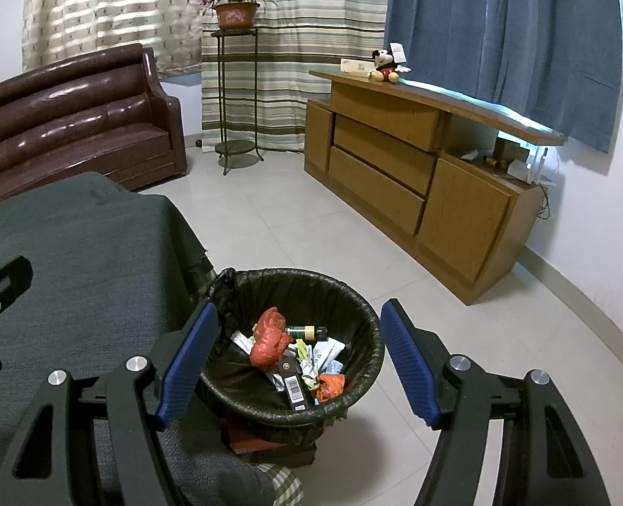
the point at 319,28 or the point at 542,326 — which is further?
the point at 319,28

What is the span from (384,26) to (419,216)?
1337mm

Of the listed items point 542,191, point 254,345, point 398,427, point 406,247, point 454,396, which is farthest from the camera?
point 406,247

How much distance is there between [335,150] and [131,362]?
151.6 centimetres

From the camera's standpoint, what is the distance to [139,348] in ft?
0.656

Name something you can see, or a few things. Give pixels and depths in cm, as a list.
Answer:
- red crumpled bag [269, 341]: 38.2 cm
- small bottle [307, 332]: 42.9 cm
- black barcoded pack [293, 384]: 34.9 cm
- black liner [348, 305]: 41.0 cm

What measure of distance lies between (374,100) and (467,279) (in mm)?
784

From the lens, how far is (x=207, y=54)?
1720mm

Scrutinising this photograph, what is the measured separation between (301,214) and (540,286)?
4.147ft

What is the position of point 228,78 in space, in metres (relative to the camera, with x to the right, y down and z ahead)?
(-0.573, -1.207, 1.740)

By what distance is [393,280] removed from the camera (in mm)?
1123

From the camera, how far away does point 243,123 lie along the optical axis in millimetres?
1934

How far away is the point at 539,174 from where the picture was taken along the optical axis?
734 millimetres

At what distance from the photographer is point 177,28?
1539mm

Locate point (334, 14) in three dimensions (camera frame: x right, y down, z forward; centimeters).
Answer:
(16.1, -150.3, 142.1)

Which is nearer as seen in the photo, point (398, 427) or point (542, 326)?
point (398, 427)

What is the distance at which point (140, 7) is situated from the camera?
129.3 centimetres

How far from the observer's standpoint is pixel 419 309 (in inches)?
39.56
